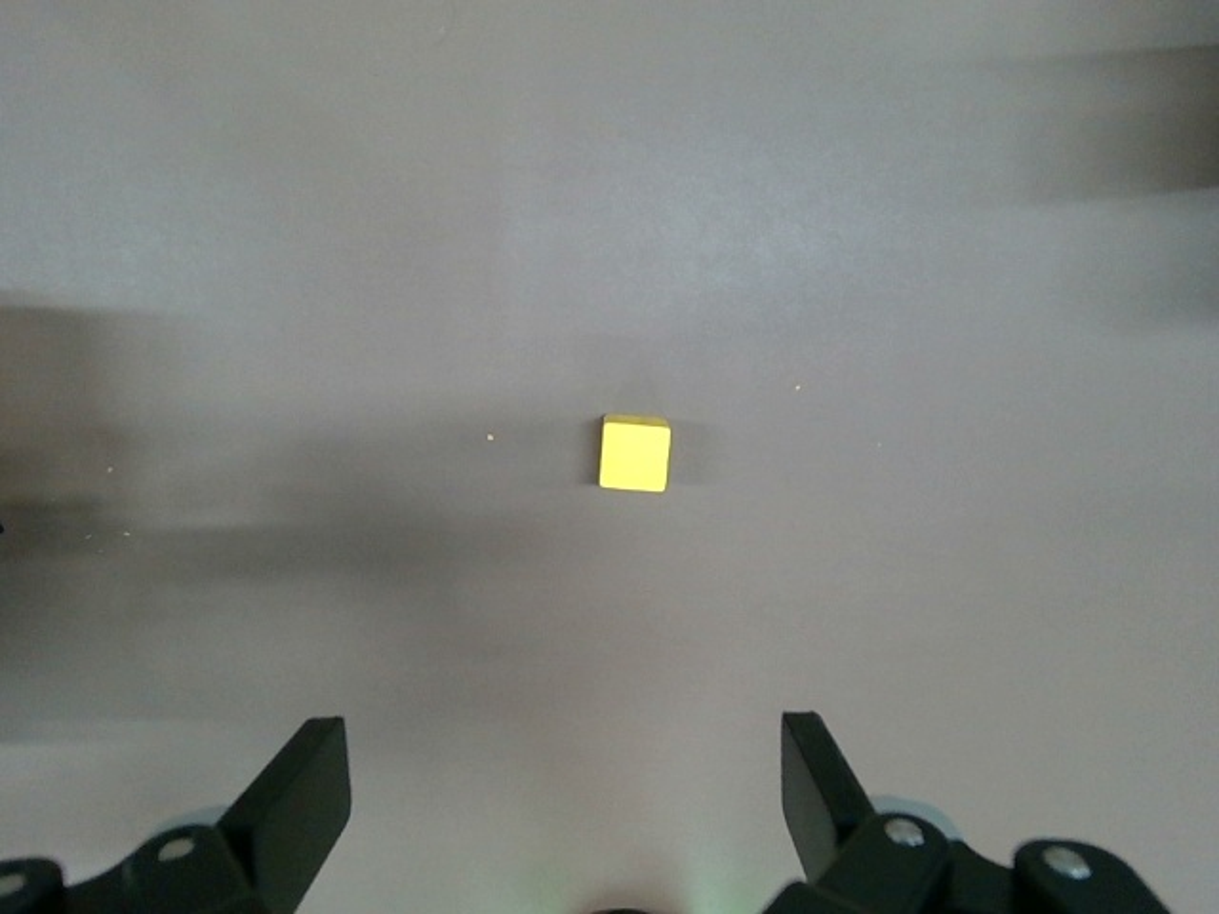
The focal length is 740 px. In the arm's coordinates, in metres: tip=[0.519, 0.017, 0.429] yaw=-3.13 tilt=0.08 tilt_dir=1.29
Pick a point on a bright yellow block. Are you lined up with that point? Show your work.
Bright yellow block: at (633, 442)
Where the gripper would land: (605, 442)
Gap right in the image ≈ 0.020 m
Gap up in the image ≈ 0.001 m
Image right, in the arm's axes = (cos(yaw), sin(yaw)) = (cos(-3.13), sin(-3.13)) = (-1.000, -0.012)
Image up, in the arm's axes = (-sin(yaw), cos(yaw)) = (0.012, -1.000)
Move = gap right × image right + gap up × image up = 0.020 × (-1.000, -0.012) + 0.001 × (0.012, -1.000) = (-0.020, -0.001) m
Target = tip + move = (0.519, 0.017) + (-0.020, -0.001) = (0.499, 0.016) m
Length of the move = √((-0.020)² + (-0.001)²) = 0.02002 m
Lined up (within 0.02 m)? 0.02002 ≥ 0.02, so no
